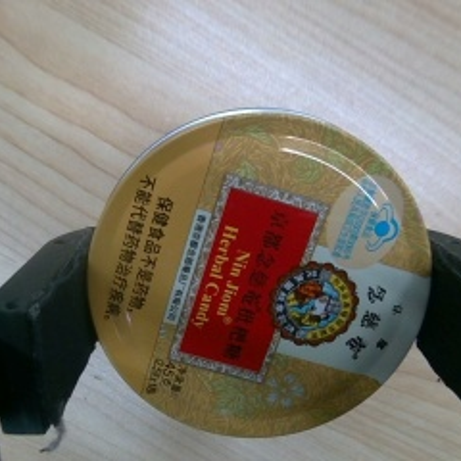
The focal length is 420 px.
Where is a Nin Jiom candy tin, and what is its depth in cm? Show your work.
Pixel: (260, 256)
Edge pixels: (89, 273), (429, 273)
Span in pixels = 429 - 89 = 340 px
True span ~ 6.9 cm
Depth = focal length * true span / span in pixels = 420 * 6.9 / 340 = 8.5 cm
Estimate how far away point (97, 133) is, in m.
0.14
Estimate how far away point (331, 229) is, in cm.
8.1
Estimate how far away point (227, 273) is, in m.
0.08
